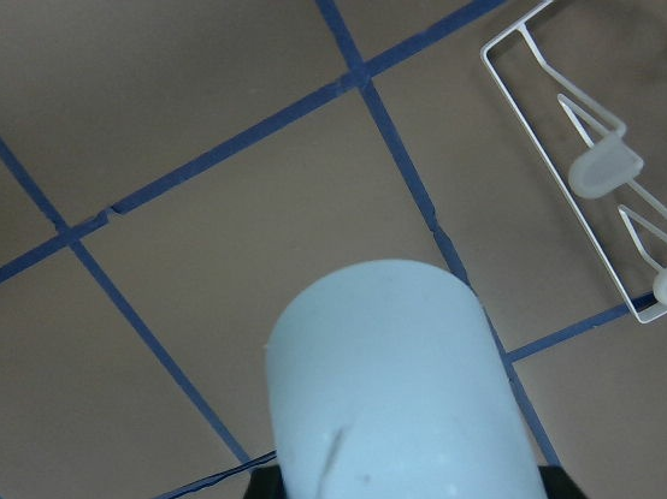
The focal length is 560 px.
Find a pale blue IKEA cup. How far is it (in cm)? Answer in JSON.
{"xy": [401, 422], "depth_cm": 11.8}
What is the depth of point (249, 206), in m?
0.391
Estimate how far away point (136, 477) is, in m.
0.506
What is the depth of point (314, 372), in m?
0.133
